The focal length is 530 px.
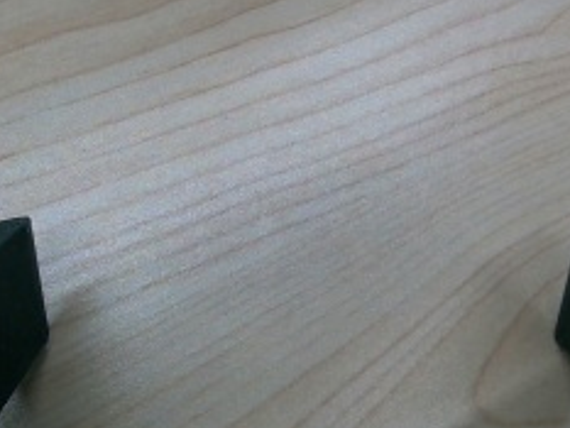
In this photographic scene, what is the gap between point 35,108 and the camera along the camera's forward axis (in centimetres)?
11.4

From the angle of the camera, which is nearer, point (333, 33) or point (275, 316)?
point (275, 316)

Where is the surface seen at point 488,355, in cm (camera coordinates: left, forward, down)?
(-3.7, 9.7, 2.6)

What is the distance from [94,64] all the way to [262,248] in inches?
2.33

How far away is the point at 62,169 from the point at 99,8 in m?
0.045

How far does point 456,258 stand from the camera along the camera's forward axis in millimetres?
105

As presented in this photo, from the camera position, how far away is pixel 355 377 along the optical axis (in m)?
0.094

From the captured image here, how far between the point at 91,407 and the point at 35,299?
22 millimetres

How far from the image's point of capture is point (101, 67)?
0.395ft

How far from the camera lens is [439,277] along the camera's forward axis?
4.06 inches

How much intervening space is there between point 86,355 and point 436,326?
6.4cm

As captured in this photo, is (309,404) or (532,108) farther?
(532,108)

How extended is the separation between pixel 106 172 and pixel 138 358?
3.9 centimetres

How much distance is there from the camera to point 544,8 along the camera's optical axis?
0.136 metres

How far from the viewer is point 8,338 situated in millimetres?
74

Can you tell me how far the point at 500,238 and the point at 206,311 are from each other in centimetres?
6.0

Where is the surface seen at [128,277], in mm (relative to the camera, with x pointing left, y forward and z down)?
(30, 99, 12)

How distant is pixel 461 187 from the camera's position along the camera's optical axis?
4.42 inches

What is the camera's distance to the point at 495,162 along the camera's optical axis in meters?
0.116

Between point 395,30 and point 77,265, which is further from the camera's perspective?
point 395,30

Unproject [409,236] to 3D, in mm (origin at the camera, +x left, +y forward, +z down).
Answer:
(-25, 107, 4)
